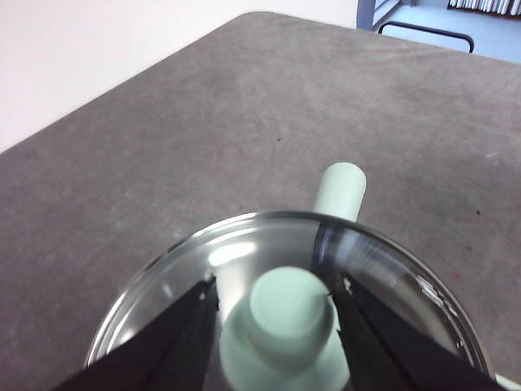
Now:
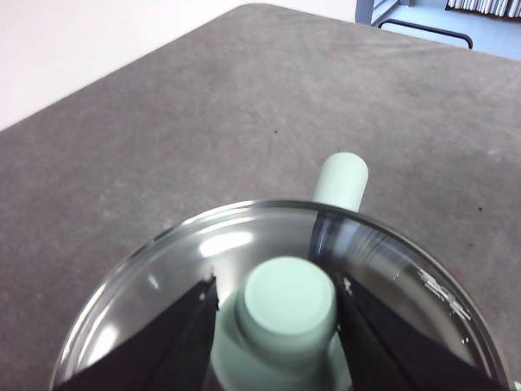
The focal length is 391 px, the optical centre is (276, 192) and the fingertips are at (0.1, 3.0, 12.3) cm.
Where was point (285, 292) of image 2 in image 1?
[286, 299]
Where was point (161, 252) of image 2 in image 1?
[174, 262]
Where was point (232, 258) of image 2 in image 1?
[239, 266]
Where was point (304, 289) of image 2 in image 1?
[303, 296]
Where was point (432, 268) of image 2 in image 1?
[427, 276]
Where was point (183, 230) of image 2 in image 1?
[194, 242]
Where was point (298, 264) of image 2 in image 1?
[298, 273]
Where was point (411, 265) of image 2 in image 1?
[407, 273]
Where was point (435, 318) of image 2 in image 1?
[431, 323]
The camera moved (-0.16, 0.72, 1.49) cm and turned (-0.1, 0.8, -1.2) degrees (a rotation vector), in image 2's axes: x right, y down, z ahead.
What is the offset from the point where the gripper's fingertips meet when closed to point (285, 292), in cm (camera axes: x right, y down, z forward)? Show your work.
Same point in image 1: (286, 299)
Lens distortion: small
With the camera's turn undone = (286, 299) rotated by (0.1, -0.8, 1.2) degrees = (278, 298)
Parallax in x = 278 − 285 = -7 px, too small to triangulate
Estimated depth ≈ 11.5 cm
Right of the camera = (x − centre x) × depth ÷ focal length = (285 − 276) × 11.5 ÷ 391 = 0.3 cm
Down from the camera = (y − centre y) × depth ÷ focal length = (292 − 192) × 11.5 ÷ 391 = 2.9 cm
Offset = (right, down, depth) − fingertips = (0.3, 2.9, 11.5) − (0.1, 3.0, 12.3) = (0.2, -0.1, -0.8) cm
Between the fingers? yes
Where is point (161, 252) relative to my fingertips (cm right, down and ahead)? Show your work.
Same point in image 1: (174, 262)
Lens distortion: small
With the camera's turn undone = (174, 262) rotated by (0.1, -0.8, 1.2) degrees = (167, 259)
Parallax in y = 259 − 252 = 7 px, too small to triangulate
Estimated depth ≈ 17.6 cm
Right of the camera = (x − centre x) × depth ÷ focal length = (161 − 276) × 17.6 ÷ 391 = -5.2 cm
Down from the camera = (y − centre y) × depth ÷ focal length = (252 − 192) × 17.6 ÷ 391 = 2.7 cm
Offset = (right, down, depth) − fingertips = (-5.2, 2.7, 17.6) − (0.1, 3.0, 12.3) = (-5.3, -0.3, 5.3) cm
Between the fingers? no
